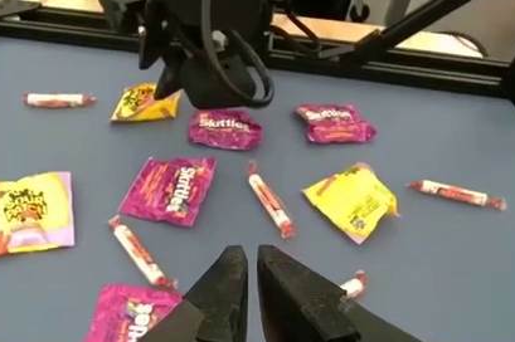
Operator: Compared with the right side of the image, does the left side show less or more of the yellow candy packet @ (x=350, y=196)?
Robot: less
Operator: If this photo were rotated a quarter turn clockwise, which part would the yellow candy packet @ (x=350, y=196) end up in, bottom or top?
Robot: bottom
